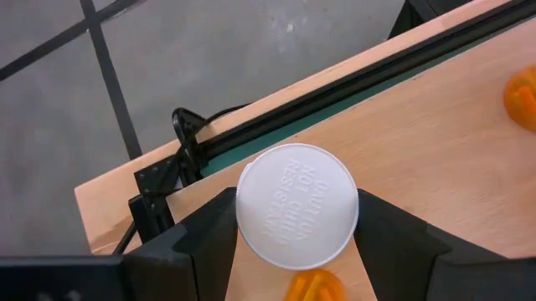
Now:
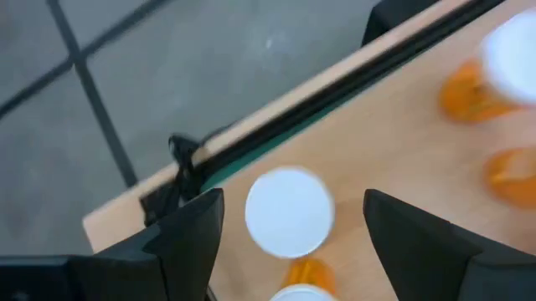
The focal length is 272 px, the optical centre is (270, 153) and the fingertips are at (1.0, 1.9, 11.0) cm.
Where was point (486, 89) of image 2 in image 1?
out of view
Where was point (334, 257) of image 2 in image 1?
[348, 273]
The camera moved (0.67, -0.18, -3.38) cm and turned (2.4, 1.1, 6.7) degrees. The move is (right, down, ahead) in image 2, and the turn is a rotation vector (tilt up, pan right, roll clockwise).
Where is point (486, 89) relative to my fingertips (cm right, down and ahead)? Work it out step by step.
In image 1: out of view, so can't triangulate
Estimated depth: about 14.2 cm
Right of the camera = (x - centre x) * depth / focal length = (486 - 270) * 14.2 / 272 = 11.3 cm
Down from the camera = (y - centre y) * depth / focal length = (89 - 153) * 14.2 / 272 = -3.3 cm
From the fingertips = (right, down, depth) - fingertips = (11.3, -3.3, 14.2) - (1.0, 1.9, 11.0) = (10.3, -5.2, 3.2) cm
Would the fingertips close on that exact spot? no
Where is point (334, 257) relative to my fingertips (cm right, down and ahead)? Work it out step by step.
In image 1: (348, 273)
Lens distortion: small
Without the rotation = (348, 273) rotated by (-2.4, -1.1, -6.7) degrees = (358, 276)
Disparity in x = 358 - 334 = 24 px
Pixels from centre = 358 - 270 = 88 px
Depth = (focal length * move right - pixels from centre * move ahead) / disparity = (272 * 0.67 - 88 * (-3.38)) / 24 = (182.24 - (-297.44)) / 24 = 479.68 / 24 = 20.0 cm
Right of the camera: about 4.7 cm
Down from the camera: about 7.8 cm
From the fingertips = (right, down, depth) - fingertips = (4.7, 7.8, 20.0) - (1.0, 1.9, 11.0) = (3.7, 5.9, 9.0) cm
Would the fingertips close on that exact spot? no
